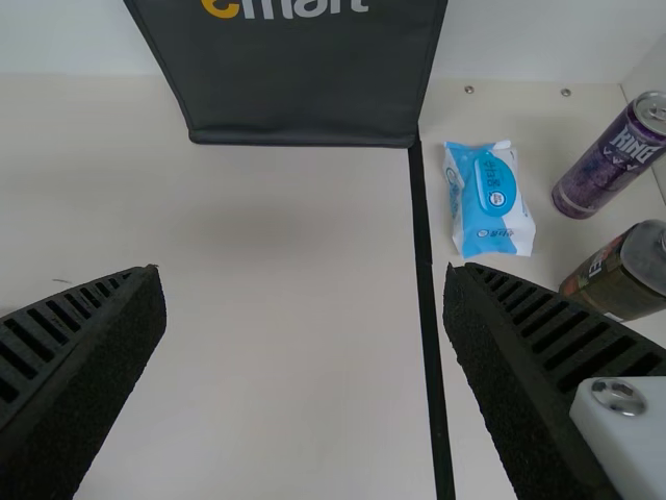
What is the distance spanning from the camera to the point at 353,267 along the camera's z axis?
0.47 m

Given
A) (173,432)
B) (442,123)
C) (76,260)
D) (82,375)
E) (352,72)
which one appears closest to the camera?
(82,375)

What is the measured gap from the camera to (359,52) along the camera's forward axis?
1.361 ft

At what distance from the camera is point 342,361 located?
0.43 metres

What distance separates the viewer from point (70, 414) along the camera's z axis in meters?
0.07

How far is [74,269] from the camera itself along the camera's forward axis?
1.525 ft

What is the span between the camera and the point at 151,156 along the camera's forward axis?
531 millimetres

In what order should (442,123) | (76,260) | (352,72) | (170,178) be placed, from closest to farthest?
(352,72) → (76,260) → (170,178) → (442,123)

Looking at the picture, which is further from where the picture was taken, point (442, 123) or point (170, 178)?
point (442, 123)

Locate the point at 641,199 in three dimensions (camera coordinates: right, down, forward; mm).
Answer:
(393, -64, 516)

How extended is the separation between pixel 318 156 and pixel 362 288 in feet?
0.61

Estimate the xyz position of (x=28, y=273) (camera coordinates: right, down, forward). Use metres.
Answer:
(-0.349, 0.027, 0.462)

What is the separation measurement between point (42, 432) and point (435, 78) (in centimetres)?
63.3

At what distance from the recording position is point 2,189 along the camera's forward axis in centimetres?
50.8

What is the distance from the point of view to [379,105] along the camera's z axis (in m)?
0.48

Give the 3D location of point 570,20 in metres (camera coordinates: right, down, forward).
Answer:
(0.300, -0.290, 0.512)

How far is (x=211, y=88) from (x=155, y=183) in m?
0.14

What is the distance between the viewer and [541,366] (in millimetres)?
74

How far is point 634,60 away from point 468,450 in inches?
22.29

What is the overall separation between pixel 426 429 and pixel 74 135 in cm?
56.8

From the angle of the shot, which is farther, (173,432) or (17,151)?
(17,151)

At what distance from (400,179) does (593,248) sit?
246 millimetres

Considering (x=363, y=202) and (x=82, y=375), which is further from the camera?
(x=363, y=202)
